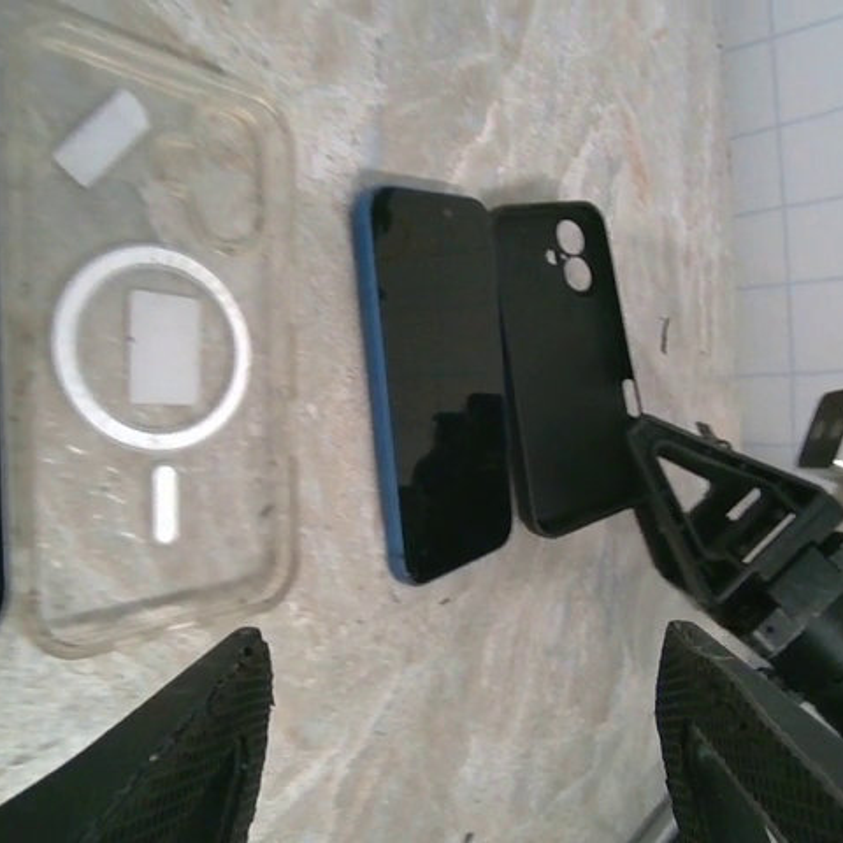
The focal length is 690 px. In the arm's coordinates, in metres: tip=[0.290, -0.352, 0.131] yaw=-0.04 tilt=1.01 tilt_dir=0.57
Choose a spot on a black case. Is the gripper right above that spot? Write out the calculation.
Black case: at (564, 360)
Going straight down, the gripper lands at: (79, 569)
Offset right in the image ≈ 0.221 m
Offset up in the image ≈ 0.071 m
Image right, in the arm's axes = (cos(yaw), sin(yaw)) = (cos(-0.04), sin(-0.04)) = (0.999, -0.040)
Image up, in the arm's axes = (-sin(yaw), cos(yaw)) = (0.040, 0.999)
Move = offset right · image right + offset up · image up = 0.221 · (0.999, -0.040) + 0.071 · (0.040, 0.999) = (0.224, 0.062) m
Goal = tip + move = (0.290, -0.352) + (0.224, 0.062) = (0.514, -0.290) m
Length of the move = √(0.224² + 0.062²) = 0.232 m
Lined up (within 0.02 m)? 0.232 ≥ 0.02, so no
